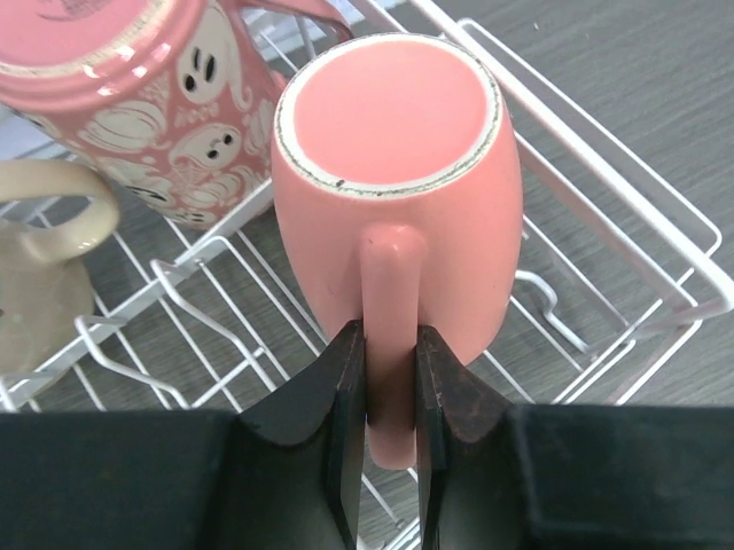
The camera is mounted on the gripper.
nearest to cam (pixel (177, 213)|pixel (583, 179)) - Pixel (177, 213)
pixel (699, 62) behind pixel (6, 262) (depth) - 8.1cm
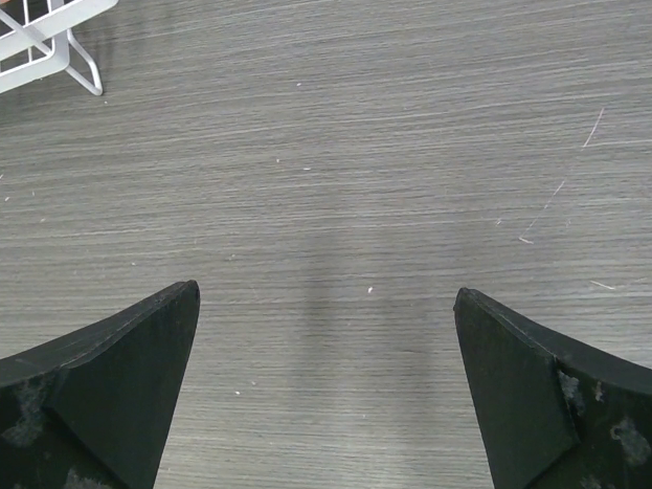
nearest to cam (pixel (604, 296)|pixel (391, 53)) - Pixel (604, 296)
